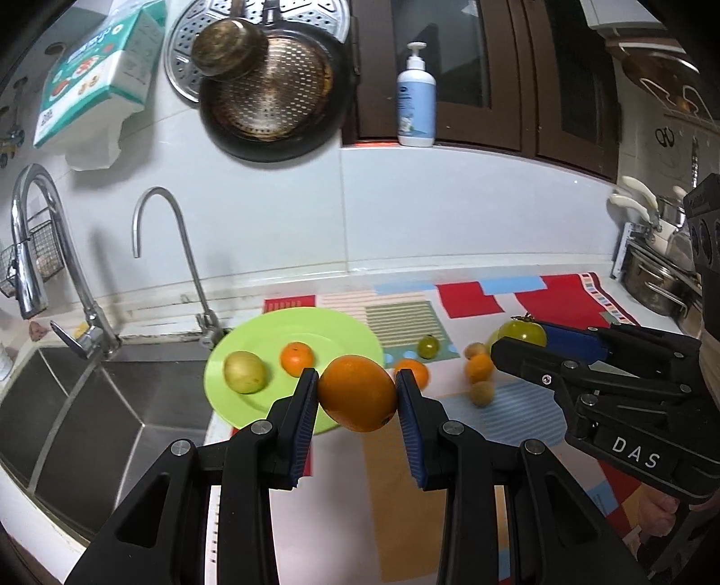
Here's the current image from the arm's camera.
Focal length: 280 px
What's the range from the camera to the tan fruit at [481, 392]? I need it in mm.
258 mm.
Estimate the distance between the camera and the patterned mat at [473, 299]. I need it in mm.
437 mm.
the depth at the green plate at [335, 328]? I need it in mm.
376 mm.
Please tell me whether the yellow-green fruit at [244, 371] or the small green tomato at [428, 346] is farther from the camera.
The small green tomato.
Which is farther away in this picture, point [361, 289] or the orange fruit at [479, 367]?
Point [361, 289].
